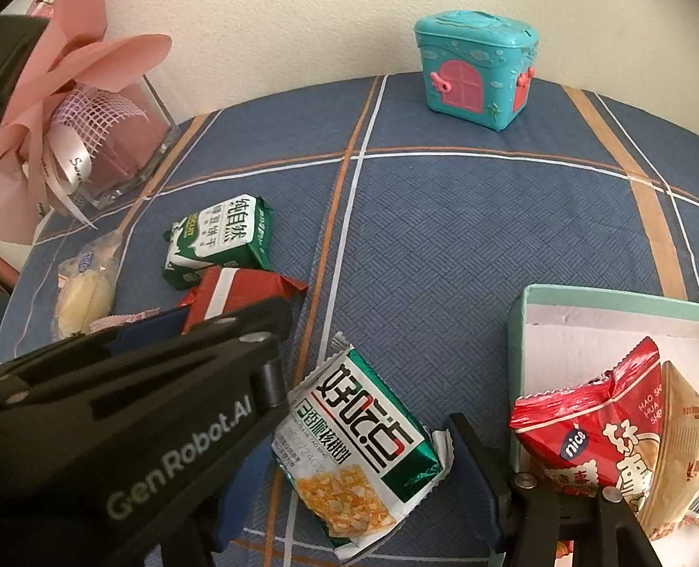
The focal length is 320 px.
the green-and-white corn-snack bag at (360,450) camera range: 4 inches.
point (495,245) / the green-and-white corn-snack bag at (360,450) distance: 5 inches.
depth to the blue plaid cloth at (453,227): 6 inches.
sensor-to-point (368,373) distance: 4 inches.
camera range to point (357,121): 9 inches.
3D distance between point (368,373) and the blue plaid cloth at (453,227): 4 inches.
